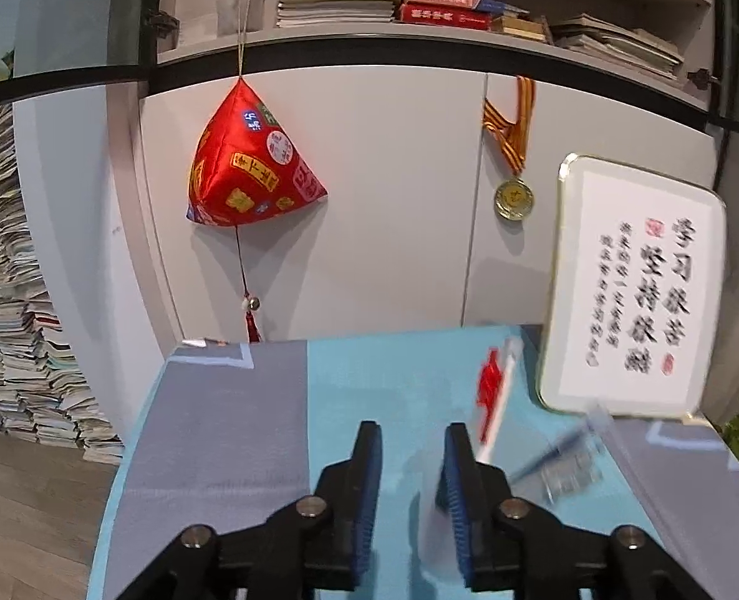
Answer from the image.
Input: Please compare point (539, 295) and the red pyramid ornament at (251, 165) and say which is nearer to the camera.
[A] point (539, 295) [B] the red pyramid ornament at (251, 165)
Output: [B]
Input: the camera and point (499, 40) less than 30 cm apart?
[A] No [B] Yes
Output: [A]
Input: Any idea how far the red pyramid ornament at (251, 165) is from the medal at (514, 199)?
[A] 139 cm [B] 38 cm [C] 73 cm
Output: [B]
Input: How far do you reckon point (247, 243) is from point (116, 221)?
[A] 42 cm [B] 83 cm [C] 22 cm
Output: [C]
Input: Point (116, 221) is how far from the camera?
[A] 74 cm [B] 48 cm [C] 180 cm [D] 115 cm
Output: [B]
